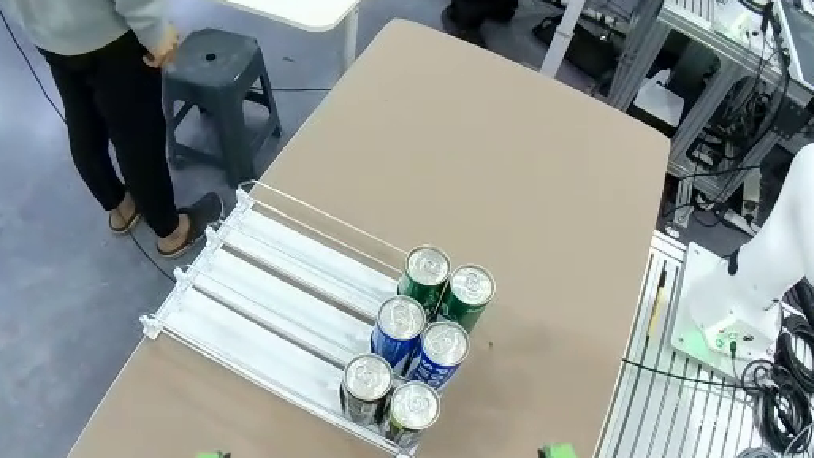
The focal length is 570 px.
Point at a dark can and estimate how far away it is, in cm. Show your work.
Pixel: (401, 324)
Opposite edges: (376, 323), (419, 339)
Size in the image = √((419 − 376)² + (339 − 323)²) = 46 px
True size ≈ 4.8 cm
Depth = focal length × true size / size in the image = 570 × 4.8 / 46 = 59.5 cm
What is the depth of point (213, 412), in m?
0.671
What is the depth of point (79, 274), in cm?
166.8
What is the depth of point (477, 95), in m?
0.970
